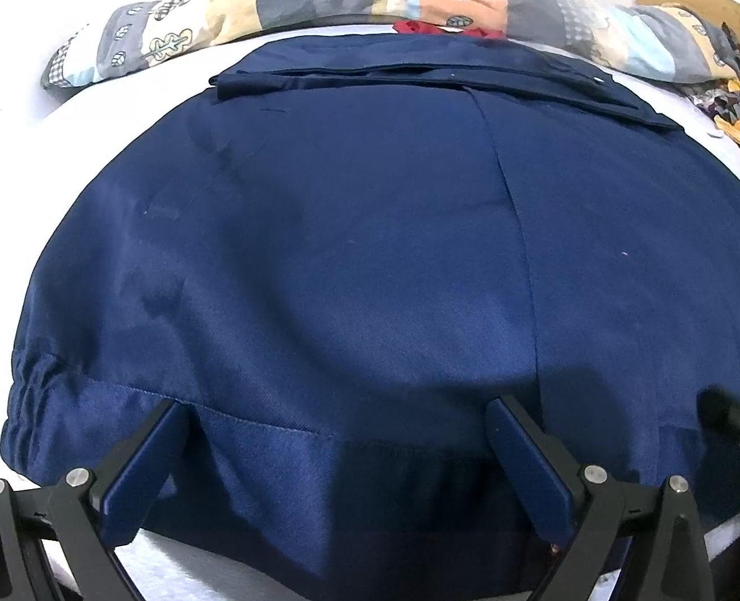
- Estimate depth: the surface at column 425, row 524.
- Depth: 8.9 cm.
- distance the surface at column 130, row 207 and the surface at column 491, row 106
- Approximately 25.3 cm.
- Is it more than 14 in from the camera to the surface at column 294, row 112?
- no
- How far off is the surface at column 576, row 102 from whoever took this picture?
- That's 25.1 cm.
